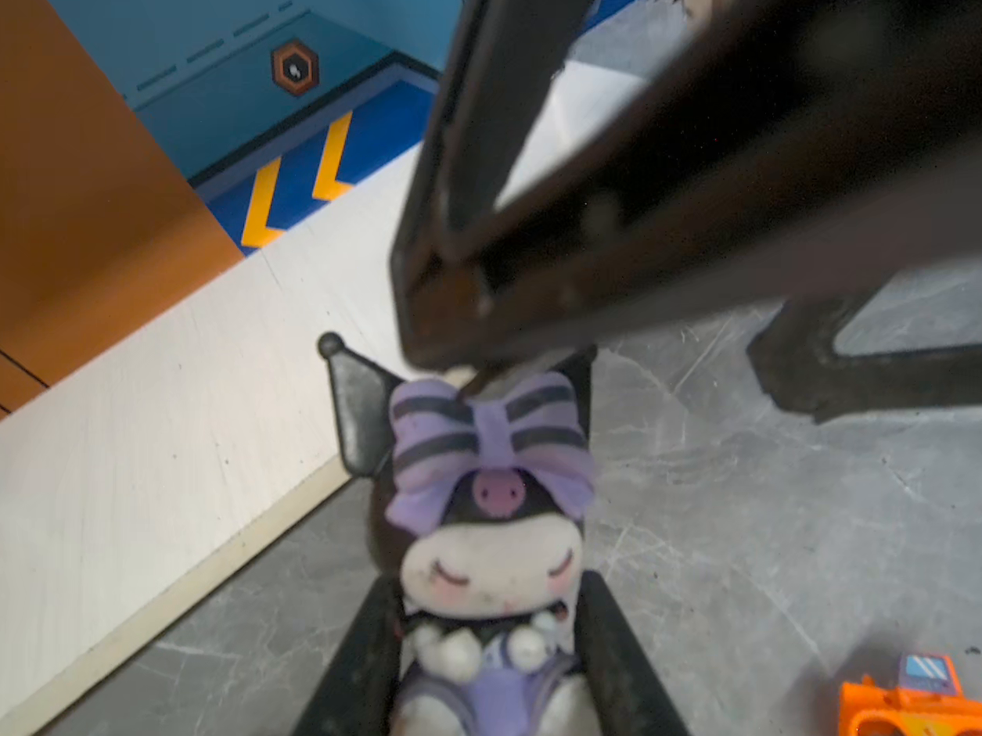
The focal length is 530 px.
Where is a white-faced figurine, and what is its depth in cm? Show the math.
Position in the image: (492, 463)
Opposite edges: (401, 580), (581, 575)
Size in the image = √((581 - 401)² + (580 - 575)²) = 180 px
Real size ≈ 2.6 cm
Depth = focal length × real size / size in the image = 530 × 2.6 / 180 = 7.7 cm
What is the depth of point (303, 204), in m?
0.55
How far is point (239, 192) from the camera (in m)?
0.51
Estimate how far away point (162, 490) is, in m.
0.24
